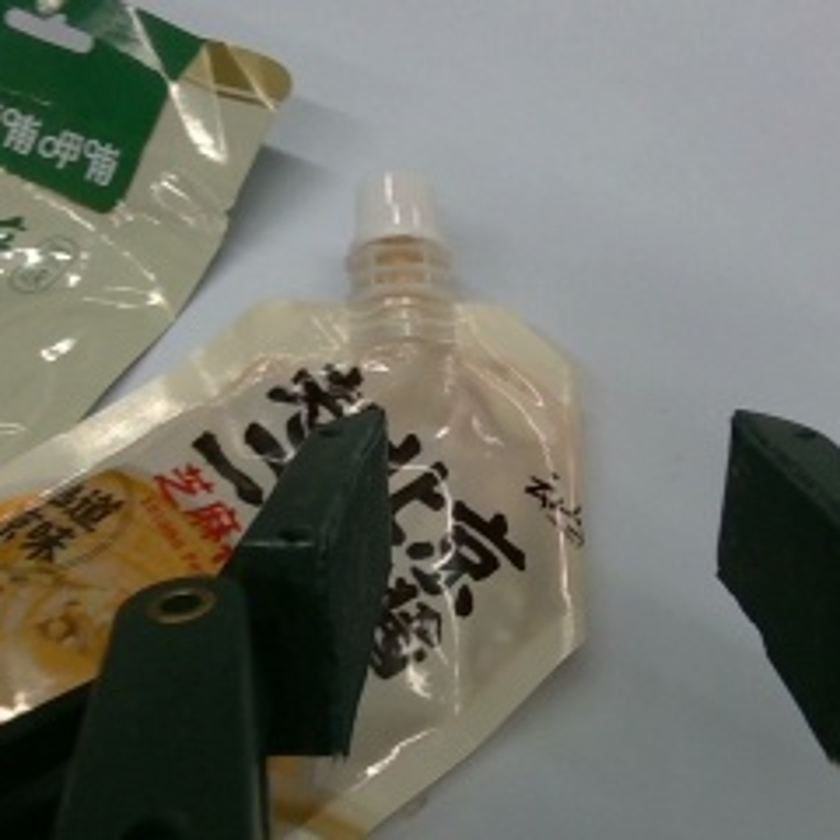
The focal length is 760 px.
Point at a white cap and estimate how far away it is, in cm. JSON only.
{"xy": [397, 208], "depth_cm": 18.2}
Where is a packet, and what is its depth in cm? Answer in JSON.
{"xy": [120, 509], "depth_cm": 13.2}
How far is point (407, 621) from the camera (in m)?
0.133
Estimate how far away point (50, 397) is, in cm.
15.4
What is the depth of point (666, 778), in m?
0.121
